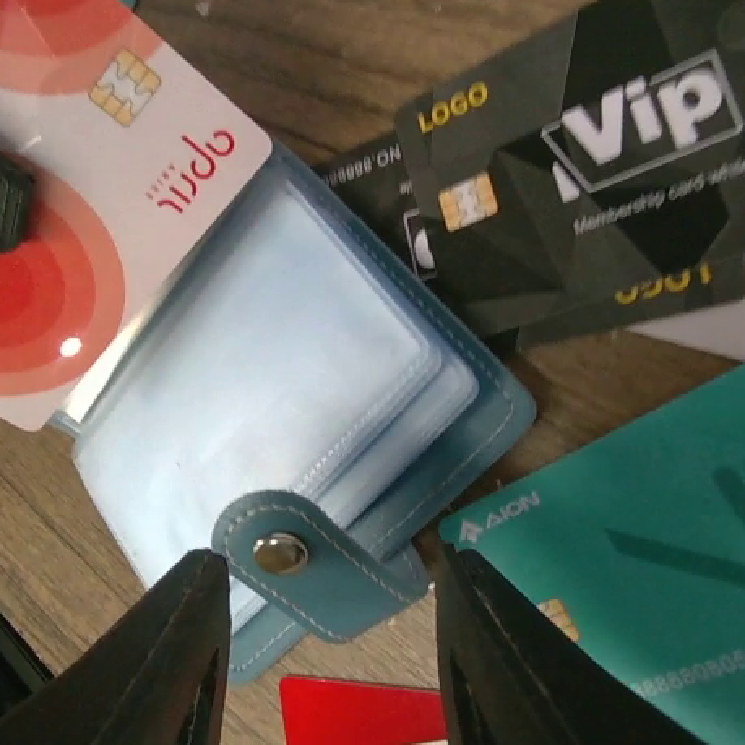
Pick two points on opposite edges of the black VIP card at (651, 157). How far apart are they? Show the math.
Real size ≈ 5.3 cm
Edges: (602, 0), (686, 268)
Apparent size = √((686 - 602)² + (268 - 0)²) = 281 px
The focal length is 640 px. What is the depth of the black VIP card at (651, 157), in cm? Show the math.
Distance = focal length · real size / apparent size = 640 · 5.3 / 281 = 12.1 cm
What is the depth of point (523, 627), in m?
0.068
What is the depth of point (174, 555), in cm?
14.7
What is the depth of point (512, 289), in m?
0.125
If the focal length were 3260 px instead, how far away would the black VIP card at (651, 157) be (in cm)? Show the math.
Distance = focal length · real size / apparent size = 3260 · 5.3 / 281 = 61.5 cm
